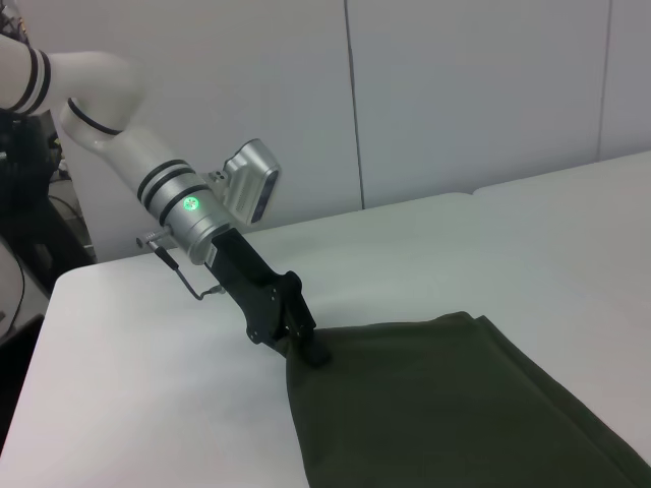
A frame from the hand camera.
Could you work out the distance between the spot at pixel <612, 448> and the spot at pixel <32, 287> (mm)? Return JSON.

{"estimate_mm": 1816}

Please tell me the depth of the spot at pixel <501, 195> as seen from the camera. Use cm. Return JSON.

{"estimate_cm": 91.5}

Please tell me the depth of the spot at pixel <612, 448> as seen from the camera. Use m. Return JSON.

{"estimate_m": 0.452}

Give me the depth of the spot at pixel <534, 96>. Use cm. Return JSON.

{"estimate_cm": 92.9}

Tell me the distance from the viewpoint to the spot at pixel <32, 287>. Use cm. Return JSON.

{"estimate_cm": 188.8}

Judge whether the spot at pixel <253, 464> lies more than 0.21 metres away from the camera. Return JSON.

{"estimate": true}

